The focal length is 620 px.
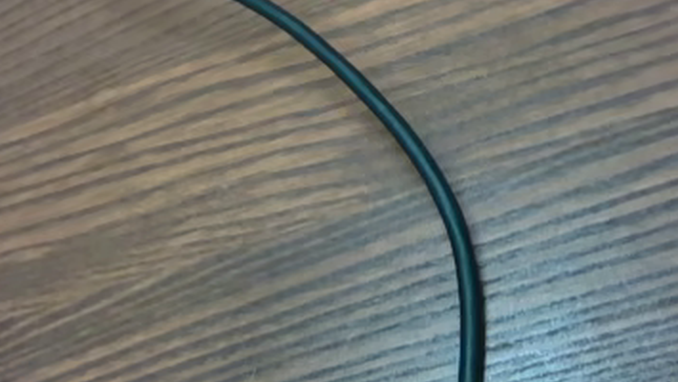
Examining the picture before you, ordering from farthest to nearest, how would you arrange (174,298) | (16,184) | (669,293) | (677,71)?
1. (16,184)
2. (174,298)
3. (677,71)
4. (669,293)

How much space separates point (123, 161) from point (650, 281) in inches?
5.93

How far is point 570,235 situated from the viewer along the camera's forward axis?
0.135 m

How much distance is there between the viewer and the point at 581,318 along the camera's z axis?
0.413ft

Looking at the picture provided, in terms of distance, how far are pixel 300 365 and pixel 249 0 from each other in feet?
0.318

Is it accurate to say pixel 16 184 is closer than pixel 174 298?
No

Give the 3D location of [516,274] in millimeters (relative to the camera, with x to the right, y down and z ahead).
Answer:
(39, 18, 135)

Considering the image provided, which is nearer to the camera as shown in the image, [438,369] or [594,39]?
[438,369]

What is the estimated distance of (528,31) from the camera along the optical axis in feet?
0.535

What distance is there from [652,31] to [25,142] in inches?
7.72

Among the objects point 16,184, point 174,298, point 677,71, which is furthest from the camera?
point 16,184

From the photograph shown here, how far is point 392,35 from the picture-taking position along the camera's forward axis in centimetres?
18.0

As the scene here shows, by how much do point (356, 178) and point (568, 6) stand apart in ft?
0.236

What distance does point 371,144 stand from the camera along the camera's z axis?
6.47 inches

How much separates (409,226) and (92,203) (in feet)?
0.331

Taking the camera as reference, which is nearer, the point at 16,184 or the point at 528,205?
the point at 528,205

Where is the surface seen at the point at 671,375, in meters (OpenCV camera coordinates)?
(0.064, 0.035, 0.115)

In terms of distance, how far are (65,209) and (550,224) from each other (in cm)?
14.3

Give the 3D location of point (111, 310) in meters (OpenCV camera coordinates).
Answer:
(-0.062, 0.033, 0.169)

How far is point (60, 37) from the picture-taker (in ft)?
0.772

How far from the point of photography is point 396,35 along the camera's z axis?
0.587 feet

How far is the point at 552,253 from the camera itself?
0.134 m

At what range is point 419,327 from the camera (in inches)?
5.41
